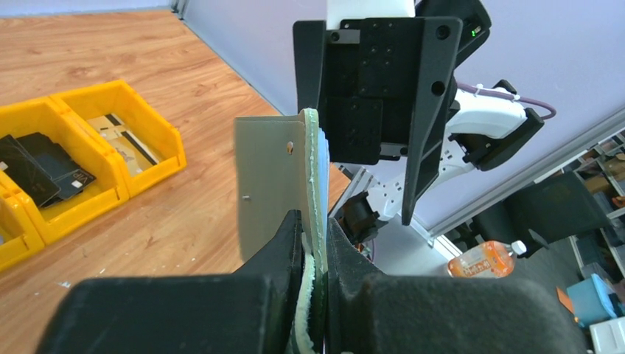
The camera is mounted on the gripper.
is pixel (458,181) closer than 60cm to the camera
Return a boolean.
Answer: False
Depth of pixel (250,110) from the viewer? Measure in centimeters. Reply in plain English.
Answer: Depth: 82.9cm.
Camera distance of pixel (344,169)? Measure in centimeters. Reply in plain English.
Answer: 94.4cm or so.
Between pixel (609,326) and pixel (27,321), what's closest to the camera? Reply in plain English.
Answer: Closer: pixel (27,321)
